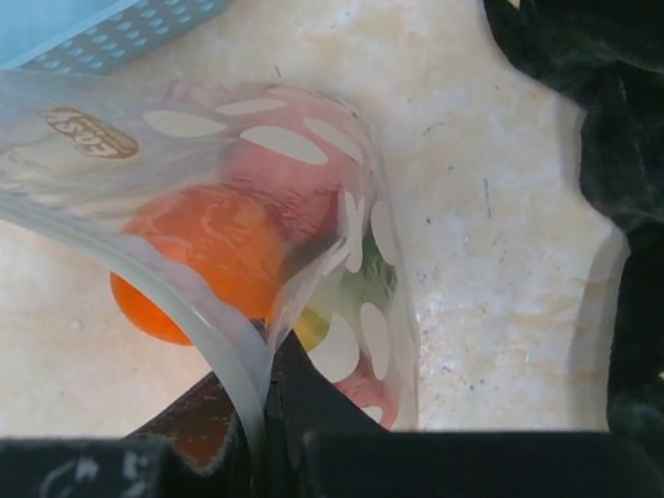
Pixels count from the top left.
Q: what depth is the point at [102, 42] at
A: approx. 29.1 cm
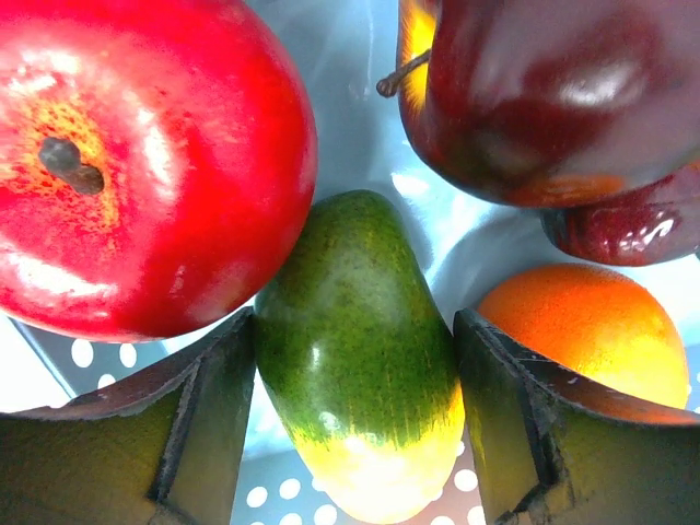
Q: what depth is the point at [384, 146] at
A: approx. 14.4 cm
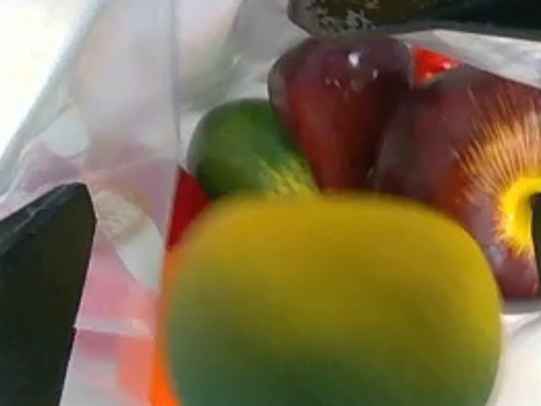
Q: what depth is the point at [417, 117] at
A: approx. 21.0 cm
